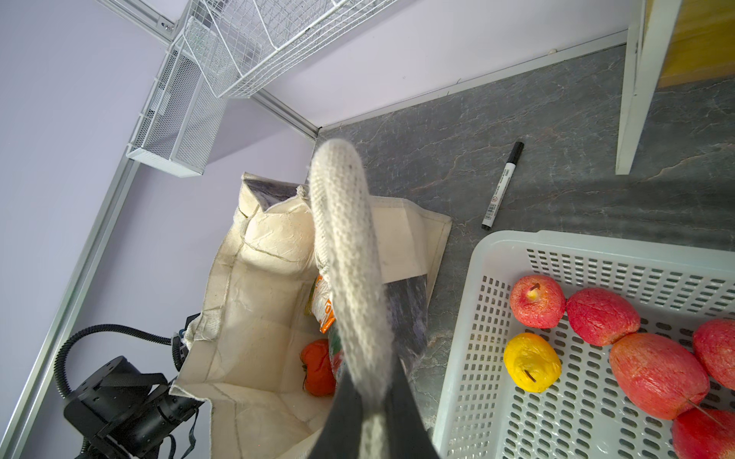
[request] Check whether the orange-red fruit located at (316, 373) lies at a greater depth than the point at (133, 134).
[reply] No.
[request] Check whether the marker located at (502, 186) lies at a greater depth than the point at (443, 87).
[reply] No.
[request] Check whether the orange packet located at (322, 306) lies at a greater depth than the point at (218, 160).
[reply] No.
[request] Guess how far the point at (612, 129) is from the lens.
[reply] 33.5 centimetres.
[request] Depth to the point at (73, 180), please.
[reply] 49.7 centimetres.
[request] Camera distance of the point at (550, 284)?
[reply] 29.0 centimetres.
